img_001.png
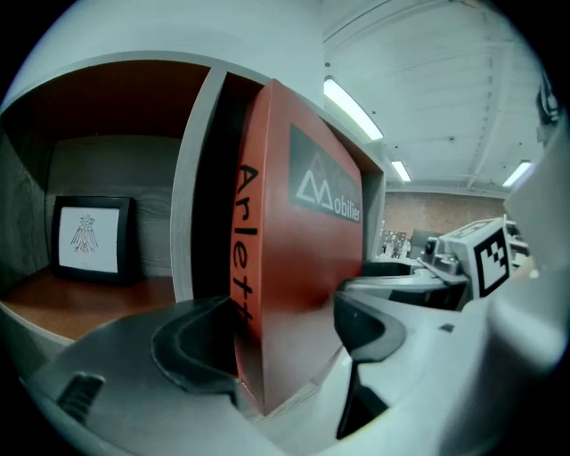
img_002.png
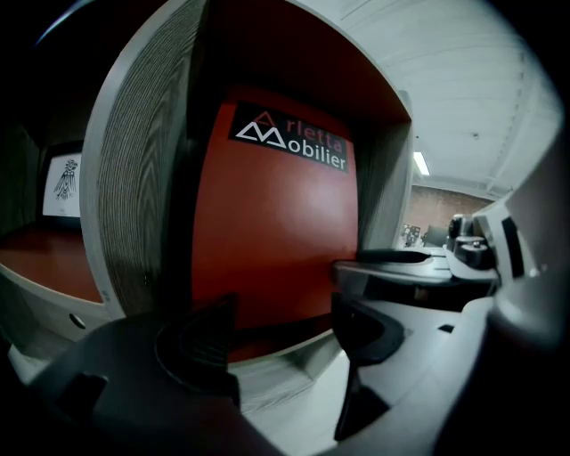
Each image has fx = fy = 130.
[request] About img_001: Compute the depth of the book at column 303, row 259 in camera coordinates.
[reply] 10.0 cm.
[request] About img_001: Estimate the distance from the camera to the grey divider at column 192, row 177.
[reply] 6.6 cm.
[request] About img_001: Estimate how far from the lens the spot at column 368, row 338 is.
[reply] 6.0 cm.
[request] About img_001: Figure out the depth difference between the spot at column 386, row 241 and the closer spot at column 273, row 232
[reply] 174.9 cm.
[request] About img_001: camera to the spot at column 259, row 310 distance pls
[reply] 7.3 cm.
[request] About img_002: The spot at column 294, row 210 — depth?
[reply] 12.2 cm.
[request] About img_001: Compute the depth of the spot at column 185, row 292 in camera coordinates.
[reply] 6.9 cm.
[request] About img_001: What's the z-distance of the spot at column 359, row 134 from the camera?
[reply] 212.0 cm.
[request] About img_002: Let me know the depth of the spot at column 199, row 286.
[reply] 9.1 cm.
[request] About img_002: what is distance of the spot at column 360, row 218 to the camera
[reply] 19.6 cm.
